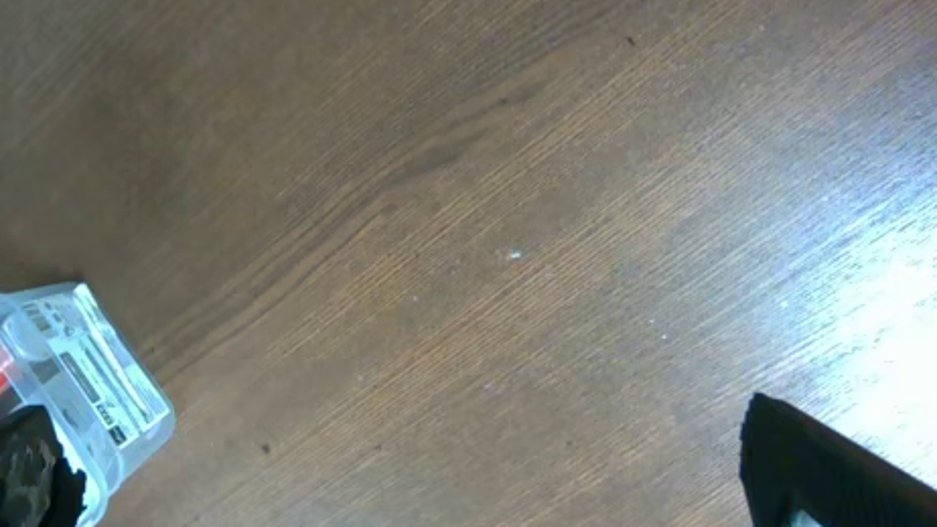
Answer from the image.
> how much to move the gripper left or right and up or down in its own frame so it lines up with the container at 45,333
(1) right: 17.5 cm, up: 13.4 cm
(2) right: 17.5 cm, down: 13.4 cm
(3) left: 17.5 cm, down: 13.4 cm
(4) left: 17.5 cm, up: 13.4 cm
3
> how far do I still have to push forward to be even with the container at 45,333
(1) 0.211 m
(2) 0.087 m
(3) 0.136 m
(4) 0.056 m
1
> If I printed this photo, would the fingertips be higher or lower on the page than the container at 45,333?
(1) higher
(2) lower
2
